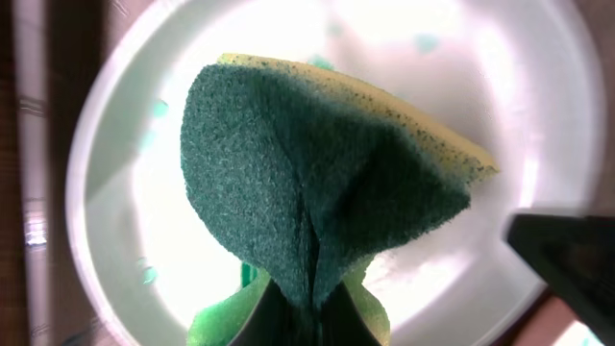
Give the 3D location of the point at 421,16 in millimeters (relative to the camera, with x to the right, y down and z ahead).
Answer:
(38, -53, 105)

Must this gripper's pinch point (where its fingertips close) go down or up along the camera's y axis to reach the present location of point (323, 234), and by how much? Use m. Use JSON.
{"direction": "up", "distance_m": 0.018}

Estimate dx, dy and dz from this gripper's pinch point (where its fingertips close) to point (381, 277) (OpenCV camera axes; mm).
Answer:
(35, 15, 51)

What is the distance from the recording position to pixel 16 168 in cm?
10.1

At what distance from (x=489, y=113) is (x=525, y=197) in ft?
0.166

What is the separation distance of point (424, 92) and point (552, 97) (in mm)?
60

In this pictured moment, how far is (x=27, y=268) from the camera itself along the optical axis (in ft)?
0.372

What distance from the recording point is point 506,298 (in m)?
0.171

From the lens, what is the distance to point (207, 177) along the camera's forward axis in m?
0.088

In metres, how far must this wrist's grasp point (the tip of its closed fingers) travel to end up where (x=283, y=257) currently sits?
0.019

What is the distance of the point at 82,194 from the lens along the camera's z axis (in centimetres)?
10.5

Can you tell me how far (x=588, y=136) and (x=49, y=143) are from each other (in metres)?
0.214

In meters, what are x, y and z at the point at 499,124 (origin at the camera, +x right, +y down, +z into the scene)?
(0.079, -0.020, 0.128)

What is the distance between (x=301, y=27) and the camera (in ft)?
0.326

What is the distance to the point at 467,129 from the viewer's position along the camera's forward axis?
126 millimetres

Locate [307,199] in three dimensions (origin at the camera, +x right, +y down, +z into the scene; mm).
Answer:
(0, 7, 82)

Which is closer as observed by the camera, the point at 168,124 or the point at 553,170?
the point at 168,124

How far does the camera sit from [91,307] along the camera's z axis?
0.124 meters

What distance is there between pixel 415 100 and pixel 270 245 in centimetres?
7.6

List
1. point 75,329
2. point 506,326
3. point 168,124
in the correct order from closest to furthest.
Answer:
point 168,124 < point 75,329 < point 506,326

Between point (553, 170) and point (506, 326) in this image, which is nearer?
point (553, 170)

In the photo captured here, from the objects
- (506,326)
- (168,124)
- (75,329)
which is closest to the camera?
(168,124)

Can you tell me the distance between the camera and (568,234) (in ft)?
0.407

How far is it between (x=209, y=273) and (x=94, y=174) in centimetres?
5.7

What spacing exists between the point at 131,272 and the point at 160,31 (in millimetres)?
90

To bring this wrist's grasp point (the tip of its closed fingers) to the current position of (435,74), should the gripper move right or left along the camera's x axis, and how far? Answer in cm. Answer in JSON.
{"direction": "right", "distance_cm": 4.8}

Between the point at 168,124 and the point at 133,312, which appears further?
the point at 133,312
